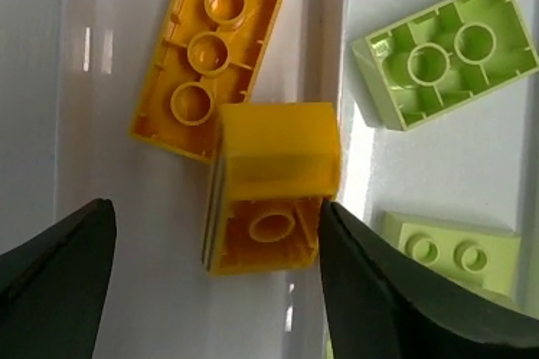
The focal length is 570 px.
If a spotlight sweeping sideways lit the small yellow brick located at 273,186 first and then the green bricks, which way was it moving, left or right?
Answer: Right.
From the viewpoint of someone looking back toward the camera, is the green bricks left of the small yellow brick located at 273,186?
Answer: Yes.
Cropping slivers off the image's upper edge, which object is lost sooner, the small yellow brick located at 273,186 or the green bricks?
Answer: The green bricks.
